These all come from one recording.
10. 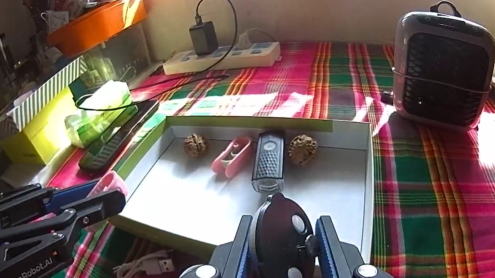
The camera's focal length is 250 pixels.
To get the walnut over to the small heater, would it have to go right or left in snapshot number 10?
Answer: right
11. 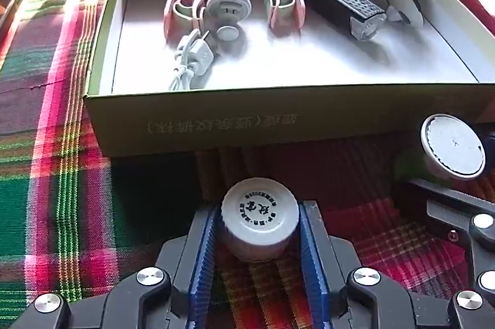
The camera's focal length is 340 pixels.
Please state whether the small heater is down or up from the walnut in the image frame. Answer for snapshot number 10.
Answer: up
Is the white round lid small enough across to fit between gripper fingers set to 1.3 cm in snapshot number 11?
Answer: No
